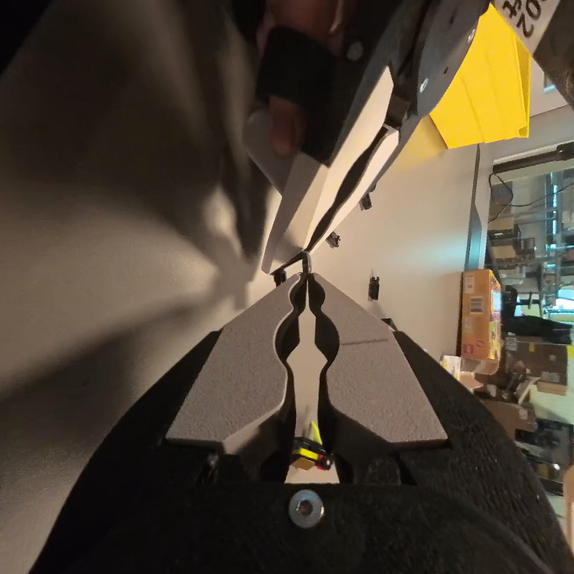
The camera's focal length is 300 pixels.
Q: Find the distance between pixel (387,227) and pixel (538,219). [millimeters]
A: Straight line: 4470 mm.
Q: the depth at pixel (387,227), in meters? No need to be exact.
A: I'd say 0.30 m.
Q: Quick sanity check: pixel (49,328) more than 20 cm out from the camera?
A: no
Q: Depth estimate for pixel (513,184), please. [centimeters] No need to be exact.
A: I'd estimate 324 cm.
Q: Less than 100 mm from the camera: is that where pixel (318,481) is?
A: no
